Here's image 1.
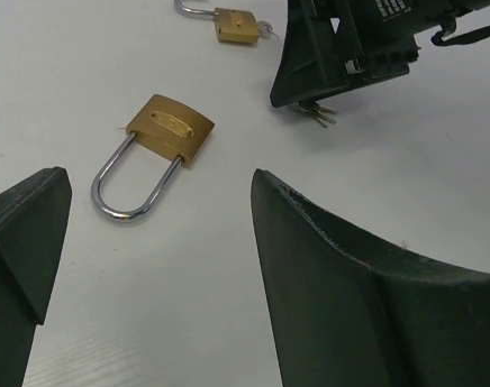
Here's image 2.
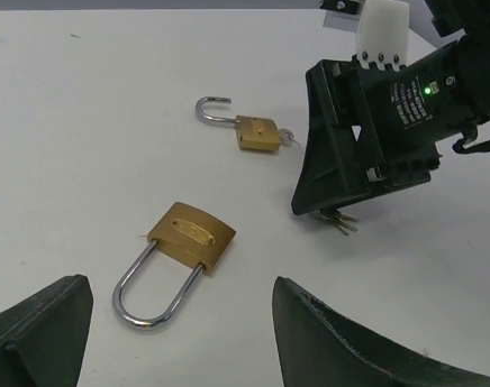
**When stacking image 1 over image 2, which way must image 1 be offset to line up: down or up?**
down

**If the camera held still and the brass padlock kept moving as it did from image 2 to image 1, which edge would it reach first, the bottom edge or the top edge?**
the top edge

